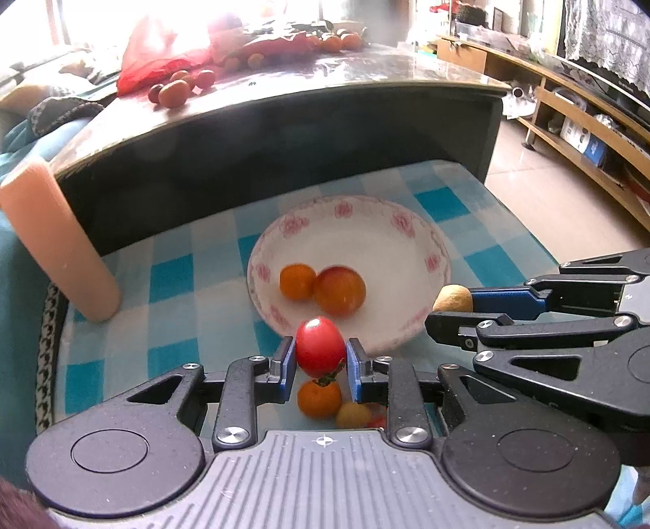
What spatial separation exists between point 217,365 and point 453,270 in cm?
24.6

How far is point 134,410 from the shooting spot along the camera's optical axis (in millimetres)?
62

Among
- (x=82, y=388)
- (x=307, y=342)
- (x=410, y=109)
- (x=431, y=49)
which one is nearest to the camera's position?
(x=307, y=342)

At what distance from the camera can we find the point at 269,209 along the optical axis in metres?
0.362

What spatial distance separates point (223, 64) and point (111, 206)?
309 mm

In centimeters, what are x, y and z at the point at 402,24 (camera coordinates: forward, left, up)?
(189.9, -66.8, 216.9)

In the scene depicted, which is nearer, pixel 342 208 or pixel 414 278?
pixel 414 278

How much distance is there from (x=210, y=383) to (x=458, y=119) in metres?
0.435

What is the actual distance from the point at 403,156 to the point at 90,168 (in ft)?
1.288

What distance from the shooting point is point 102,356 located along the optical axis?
246 millimetres

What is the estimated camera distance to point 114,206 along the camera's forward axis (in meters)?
0.294

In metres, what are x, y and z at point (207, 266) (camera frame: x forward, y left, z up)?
(0.318, 0.129, 0.011)

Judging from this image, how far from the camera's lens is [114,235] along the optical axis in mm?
324

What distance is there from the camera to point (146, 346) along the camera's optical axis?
258mm

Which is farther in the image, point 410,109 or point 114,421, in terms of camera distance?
point 410,109

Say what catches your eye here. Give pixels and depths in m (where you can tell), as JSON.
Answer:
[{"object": "red cherry tomato", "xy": [320, 346], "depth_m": 0.144}, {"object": "dark raised table", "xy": [284, 134], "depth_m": 0.309}, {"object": "pink cylinder", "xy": [57, 240]}, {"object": "small yellow-brown fruit", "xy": [453, 298], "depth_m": 0.158}]

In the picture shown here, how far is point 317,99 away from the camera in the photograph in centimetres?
28.4

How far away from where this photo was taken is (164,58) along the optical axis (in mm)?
489
